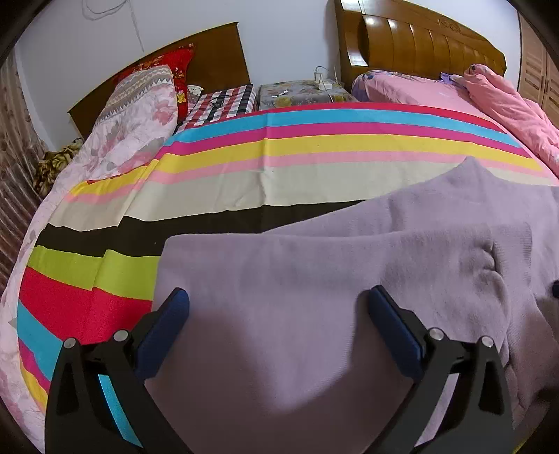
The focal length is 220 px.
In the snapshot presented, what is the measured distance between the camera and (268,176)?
0.722ft

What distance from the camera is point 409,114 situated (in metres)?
0.293

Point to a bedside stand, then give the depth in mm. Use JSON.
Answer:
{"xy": [300, 93], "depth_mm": 953}

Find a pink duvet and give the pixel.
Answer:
(506,101)

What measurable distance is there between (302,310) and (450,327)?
3.44 inches

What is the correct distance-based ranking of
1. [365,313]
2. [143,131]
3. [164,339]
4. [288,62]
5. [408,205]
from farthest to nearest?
[288,62], [143,131], [408,205], [365,313], [164,339]

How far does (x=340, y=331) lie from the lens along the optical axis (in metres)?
0.096

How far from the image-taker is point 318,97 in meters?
0.905

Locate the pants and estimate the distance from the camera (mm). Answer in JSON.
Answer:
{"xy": [314, 286], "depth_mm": 110}

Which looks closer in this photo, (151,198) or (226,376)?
(226,376)

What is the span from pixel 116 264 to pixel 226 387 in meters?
0.157

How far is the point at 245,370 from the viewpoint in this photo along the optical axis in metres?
0.090

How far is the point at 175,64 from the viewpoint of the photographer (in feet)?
2.697

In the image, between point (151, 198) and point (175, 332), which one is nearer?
point (175, 332)

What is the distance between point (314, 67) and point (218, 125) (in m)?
1.174

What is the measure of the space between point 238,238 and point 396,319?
10.1 centimetres

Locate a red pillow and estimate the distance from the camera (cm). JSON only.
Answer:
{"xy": [175, 66], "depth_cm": 82.1}

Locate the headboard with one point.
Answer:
[419,44]

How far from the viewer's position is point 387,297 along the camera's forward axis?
3.52 inches

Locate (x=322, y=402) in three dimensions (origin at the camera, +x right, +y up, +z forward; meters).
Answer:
(0.021, -0.084, 0.078)

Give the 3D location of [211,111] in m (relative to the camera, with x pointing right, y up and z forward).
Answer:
(-0.324, 0.565, 0.905)

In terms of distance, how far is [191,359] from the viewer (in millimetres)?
93

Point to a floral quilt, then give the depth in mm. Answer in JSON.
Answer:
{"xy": [132, 118], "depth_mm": 735}
